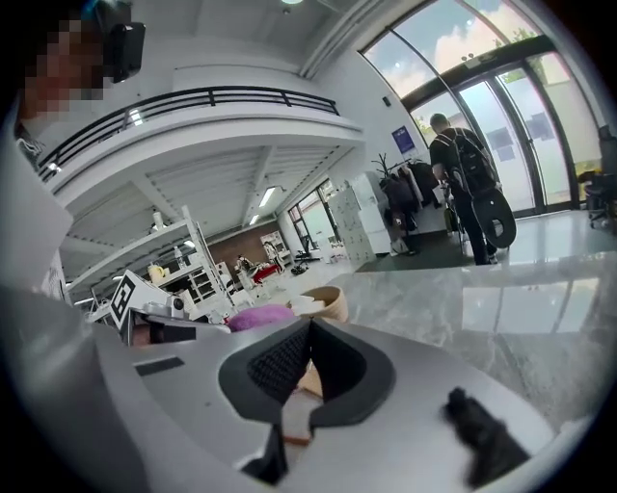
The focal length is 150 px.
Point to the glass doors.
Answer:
(503, 144)

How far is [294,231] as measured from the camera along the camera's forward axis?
17.382 feet

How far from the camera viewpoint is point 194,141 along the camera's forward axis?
1.114 m

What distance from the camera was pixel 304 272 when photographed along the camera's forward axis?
4757 millimetres

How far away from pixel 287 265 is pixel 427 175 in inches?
199.69

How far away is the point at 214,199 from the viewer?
3035 mm

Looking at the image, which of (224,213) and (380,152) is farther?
(224,213)

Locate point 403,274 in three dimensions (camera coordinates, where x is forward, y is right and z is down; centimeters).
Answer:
(49.7, 34.7, 10.9)

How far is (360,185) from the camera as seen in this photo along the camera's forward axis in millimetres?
2772

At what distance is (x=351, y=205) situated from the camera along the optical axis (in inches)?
122.69

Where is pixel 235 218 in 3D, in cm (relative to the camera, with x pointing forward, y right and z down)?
(481.5, -274.8, -102.2)

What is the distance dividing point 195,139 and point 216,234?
442.9cm

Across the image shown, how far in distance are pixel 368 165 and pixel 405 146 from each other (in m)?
0.863

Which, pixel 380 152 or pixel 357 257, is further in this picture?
pixel 357 257

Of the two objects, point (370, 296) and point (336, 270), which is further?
point (336, 270)

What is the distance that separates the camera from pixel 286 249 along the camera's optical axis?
5.628 meters

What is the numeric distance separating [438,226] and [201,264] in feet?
11.438

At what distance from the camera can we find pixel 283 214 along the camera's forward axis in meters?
5.341
